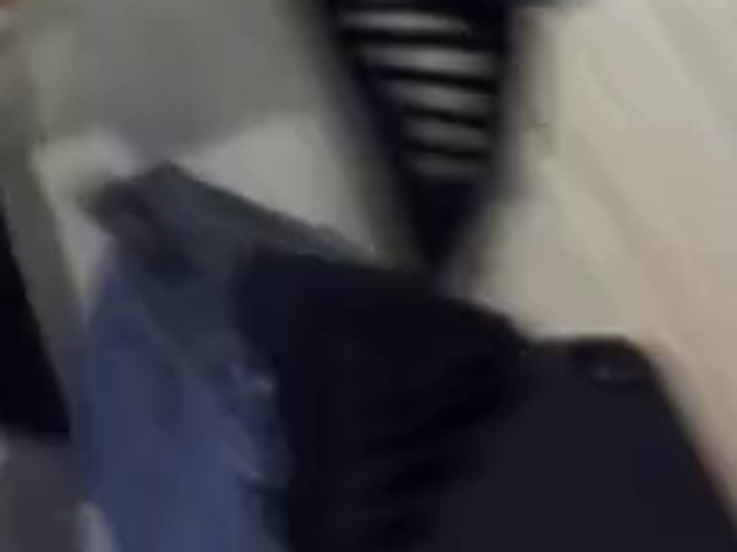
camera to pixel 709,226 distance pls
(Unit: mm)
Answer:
~346mm.
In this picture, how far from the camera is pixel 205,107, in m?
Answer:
~0.34m.
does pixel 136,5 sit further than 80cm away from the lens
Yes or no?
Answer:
No.
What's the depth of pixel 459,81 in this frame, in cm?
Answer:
~23cm.
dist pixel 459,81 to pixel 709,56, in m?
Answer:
~0.14m.
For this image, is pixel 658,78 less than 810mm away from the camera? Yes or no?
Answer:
Yes.
